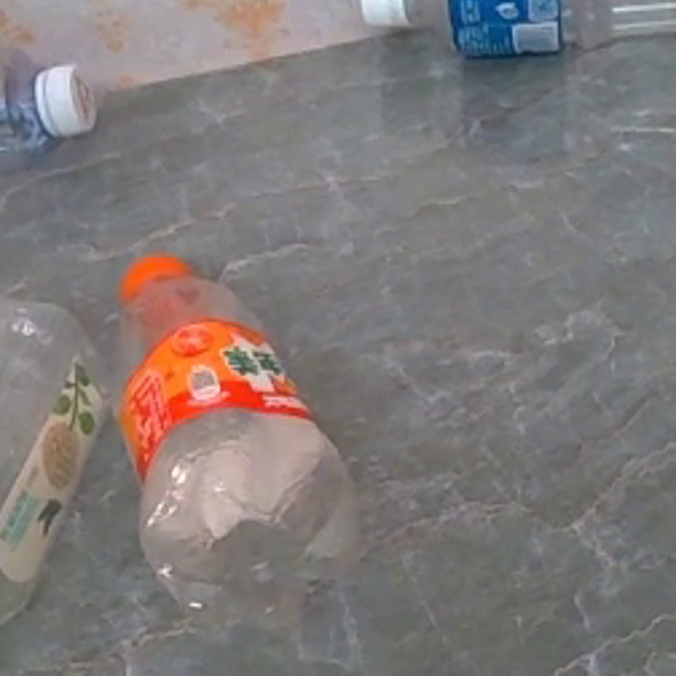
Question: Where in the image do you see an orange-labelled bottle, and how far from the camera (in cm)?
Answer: (229, 435), 30.3 centimeters

